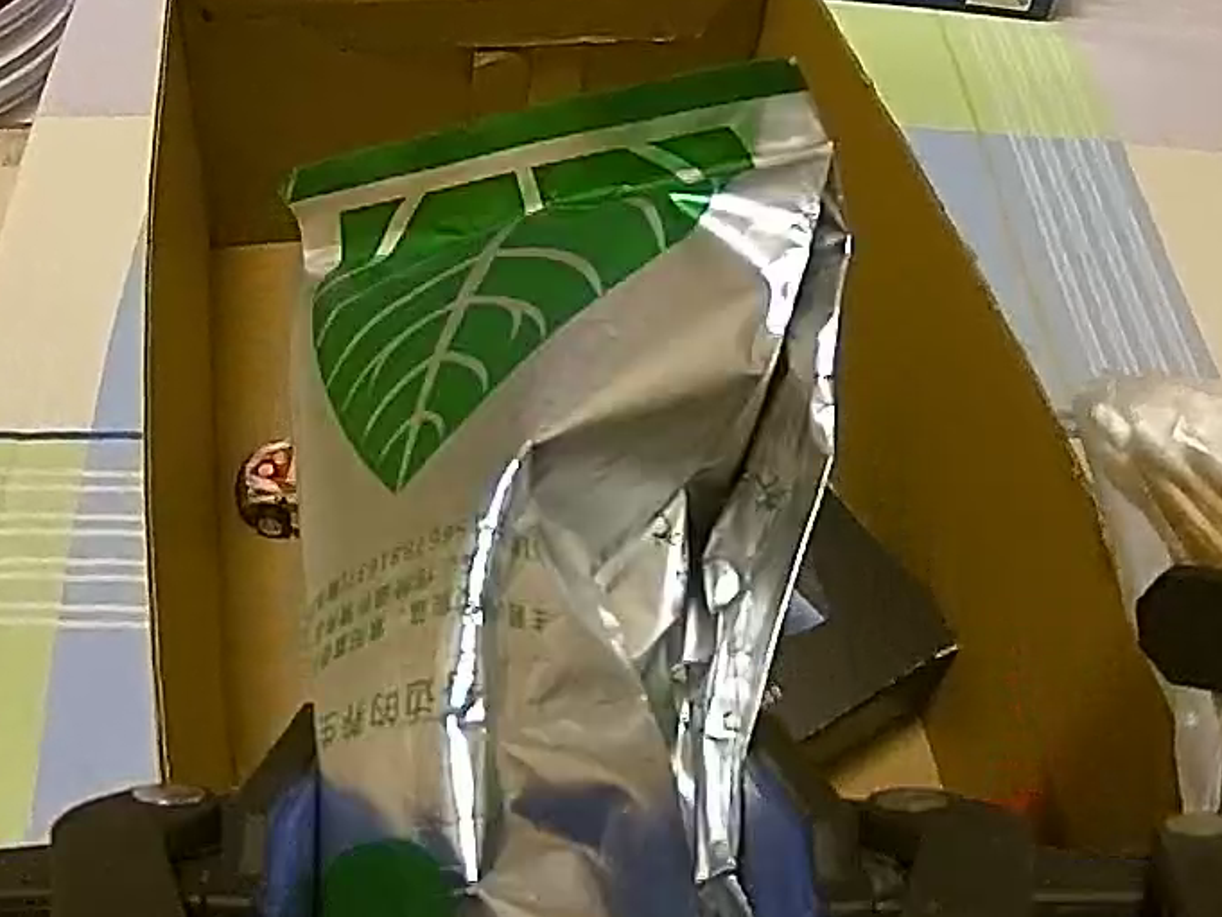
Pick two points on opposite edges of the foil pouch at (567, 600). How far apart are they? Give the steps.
Physical size ≈ 5.2 cm
Endpoints: (308, 597), (787, 603)
Apparent size = √((787 - 308)² + (603 - 597)²) = 479 px
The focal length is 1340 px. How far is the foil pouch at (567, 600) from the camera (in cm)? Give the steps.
Distance = focal length × physical size / apparent size = 1340 × 5.2 / 479 = 14.5 cm
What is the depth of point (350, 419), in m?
0.15
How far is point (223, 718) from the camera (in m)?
0.35
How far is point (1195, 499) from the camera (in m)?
0.18
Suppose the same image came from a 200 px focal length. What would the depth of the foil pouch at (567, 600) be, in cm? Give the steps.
Distance = focal length × physical size / apparent size = 200 × 5.2 / 479 = 2.2 cm
